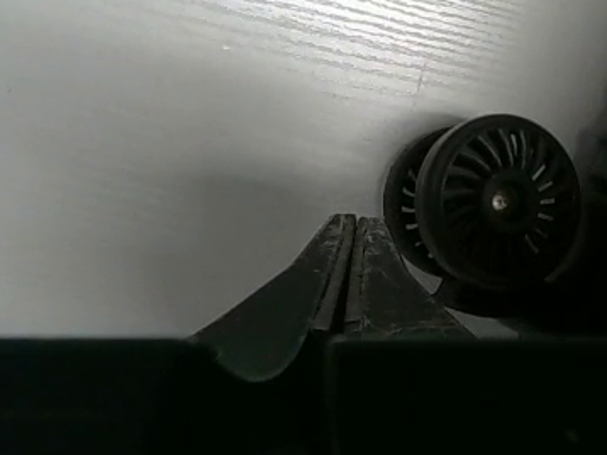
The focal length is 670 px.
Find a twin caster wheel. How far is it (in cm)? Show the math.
Pixel: (482, 201)
Opposite edges: (384, 202), (580, 202)
Size in pixels = 580 - 384 = 196 px
Real size ≈ 6.1 cm
Depth = focal length · real size / size in pixels = 670 · 6.1 / 196 = 20.9 cm
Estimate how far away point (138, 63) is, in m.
0.206
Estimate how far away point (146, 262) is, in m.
0.217
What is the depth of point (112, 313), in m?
0.218
